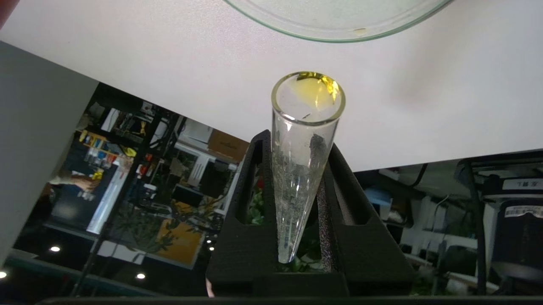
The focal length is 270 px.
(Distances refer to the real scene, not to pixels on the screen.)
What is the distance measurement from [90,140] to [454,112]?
7.934ft

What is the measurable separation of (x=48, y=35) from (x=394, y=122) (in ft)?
1.327

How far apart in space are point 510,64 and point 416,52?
1.66 inches

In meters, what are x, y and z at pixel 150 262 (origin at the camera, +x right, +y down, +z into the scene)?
(-1.336, 1.260, 3.067)

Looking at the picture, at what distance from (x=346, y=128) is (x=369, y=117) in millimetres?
40

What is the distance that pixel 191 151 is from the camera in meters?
2.734

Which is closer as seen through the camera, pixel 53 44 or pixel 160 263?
pixel 53 44

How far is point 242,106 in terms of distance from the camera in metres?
0.326

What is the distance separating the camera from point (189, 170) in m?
2.858

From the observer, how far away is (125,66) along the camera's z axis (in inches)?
13.14

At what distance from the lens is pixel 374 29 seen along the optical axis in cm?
9.2

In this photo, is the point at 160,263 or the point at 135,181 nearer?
the point at 135,181

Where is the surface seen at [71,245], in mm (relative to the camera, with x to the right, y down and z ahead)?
(-2232, 1069, 3057)

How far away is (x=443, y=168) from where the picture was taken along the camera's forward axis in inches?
81.40

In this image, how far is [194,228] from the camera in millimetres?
3180

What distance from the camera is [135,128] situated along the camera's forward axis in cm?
265.5

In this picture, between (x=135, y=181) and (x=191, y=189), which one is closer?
(x=135, y=181)
